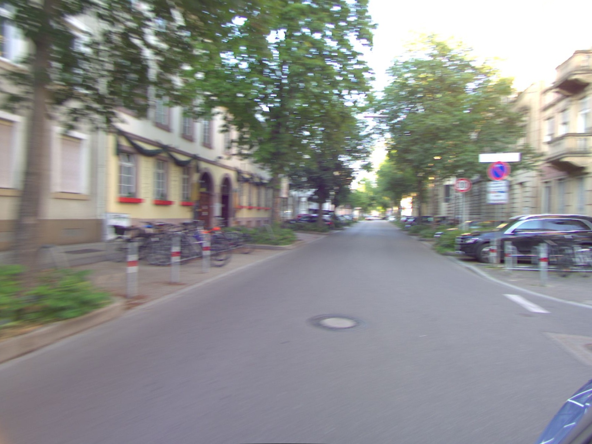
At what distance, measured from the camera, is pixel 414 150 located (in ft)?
54.3

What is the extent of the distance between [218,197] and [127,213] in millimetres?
9804

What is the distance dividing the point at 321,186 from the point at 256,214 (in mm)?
6463

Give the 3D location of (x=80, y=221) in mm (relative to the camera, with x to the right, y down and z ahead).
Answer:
(-7693, -39, 12837)

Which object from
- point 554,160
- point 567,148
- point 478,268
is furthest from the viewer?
point 554,160

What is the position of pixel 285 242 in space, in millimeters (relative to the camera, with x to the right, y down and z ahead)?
(-497, 875, 16153)

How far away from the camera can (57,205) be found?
11.9m

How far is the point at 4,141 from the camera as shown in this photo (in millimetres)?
10307

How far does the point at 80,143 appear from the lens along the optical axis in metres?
12.9

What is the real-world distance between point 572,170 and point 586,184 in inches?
41.8

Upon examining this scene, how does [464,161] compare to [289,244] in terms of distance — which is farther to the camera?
[464,161]

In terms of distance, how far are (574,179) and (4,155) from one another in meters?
23.4

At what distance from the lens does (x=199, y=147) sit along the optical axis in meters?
21.6

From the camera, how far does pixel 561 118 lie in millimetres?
20265

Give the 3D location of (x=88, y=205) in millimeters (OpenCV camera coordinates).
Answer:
(-7622, -589, 13230)

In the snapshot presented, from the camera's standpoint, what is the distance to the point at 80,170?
12.9 meters

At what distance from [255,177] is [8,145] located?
20.5m

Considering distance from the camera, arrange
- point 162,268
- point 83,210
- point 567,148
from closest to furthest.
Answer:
1. point 162,268
2. point 83,210
3. point 567,148

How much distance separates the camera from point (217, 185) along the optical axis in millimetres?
24010

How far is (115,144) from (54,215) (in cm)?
382

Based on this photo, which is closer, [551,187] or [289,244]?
[289,244]

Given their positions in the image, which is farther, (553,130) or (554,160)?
(553,130)

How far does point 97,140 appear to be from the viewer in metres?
13.5
